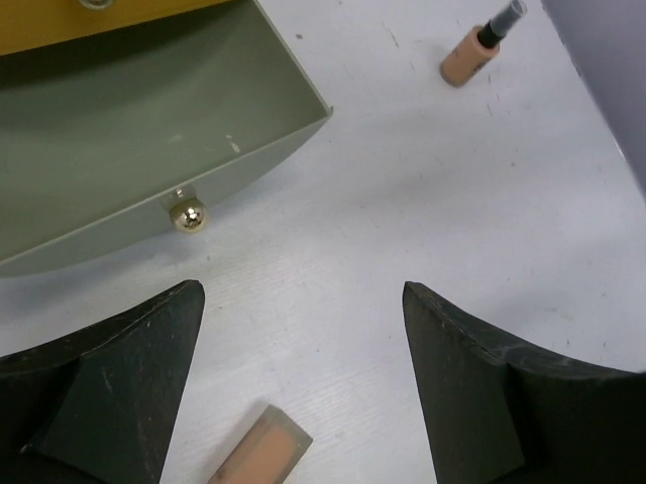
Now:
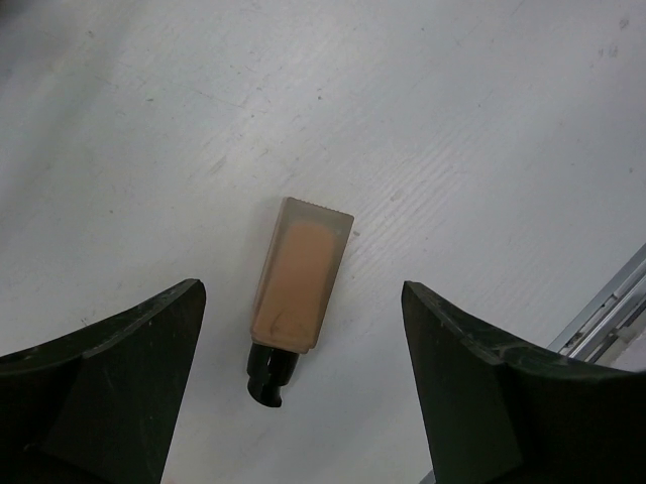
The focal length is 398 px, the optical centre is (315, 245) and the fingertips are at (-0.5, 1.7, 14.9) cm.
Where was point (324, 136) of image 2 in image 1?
[310, 375]
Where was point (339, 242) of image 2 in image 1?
[297, 453]
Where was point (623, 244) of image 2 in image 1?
out of view
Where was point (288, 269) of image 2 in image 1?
[255, 461]
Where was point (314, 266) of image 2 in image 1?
[273, 465]
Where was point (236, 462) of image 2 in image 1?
out of view
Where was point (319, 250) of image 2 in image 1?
[282, 454]
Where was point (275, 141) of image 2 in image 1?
[280, 365]
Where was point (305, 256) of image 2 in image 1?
[272, 454]
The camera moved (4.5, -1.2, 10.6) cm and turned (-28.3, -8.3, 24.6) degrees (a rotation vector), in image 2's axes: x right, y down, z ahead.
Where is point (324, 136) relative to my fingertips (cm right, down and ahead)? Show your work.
Same point in image 1: (310, 375)
Lens distortion: small
Corrected for the turn = (310, 375) rotated by (28.3, 8.3, -24.6) degrees = (379, 157)
Shift in x = 379 − 324 = 55 px
Pixels from centre = 379 − 315 = 64 px
Depth = (focal length × move right − pixels from centre × move ahead) ÷ shift = (398 × 4.5 − 64 × 10.6) ÷ 55 = (1791 − 678.4) ÷ 55 = 1112.6 ÷ 55 = 20.2 cm
Right of the camera = (x − centre x) × depth ÷ focal length = (324 − 315) × 20.2 ÷ 398 = 0.5 cm
Down from the camera = (y − centre y) × depth ÷ focal length = (136 − 245) × 20.2 ÷ 398 = -5.5 cm
Offset = (right, down, depth) − fingertips = (0.5, -5.5, 20.2) − (-0.5, 1.7, 14.9) = (1.0, -7.2, 5.3) cm
Would the fingertips close on that exact spot? no
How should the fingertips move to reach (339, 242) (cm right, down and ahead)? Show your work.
Same point in image 1: (297, 453)
Lens distortion: small
Corrected for the turn = (297, 453) rotated by (28.3, 8.3, -24.6) degrees = (393, 225)
Shift in x = 393 − 339 = 54 px
Pixels from centre = 393 − 315 = 78 px
Depth = (focal length × move right − pixels from centre × move ahead) ÷ shift = (398 × 4.5 − 78 × 10.6) ÷ 54 = (1791 − 826.8) ÷ 54 = 964.2 ÷ 54 = 17.9 cm
Right of the camera = (x − centre x) × depth ÷ focal length = (339 − 315) × 17.9 ÷ 398 = 1.1 cm
Down from the camera = (y − centre y) × depth ÷ focal length = (242 − 245) × 17.9 ÷ 398 = -0.1 cm
Offset = (right, down, depth) − fingertips = (1.1, -0.1, 17.9) − (-0.5, 1.7, 14.9) = (1.6, -1.8, 3.0) cm
Would the fingertips close on that exact spot? no
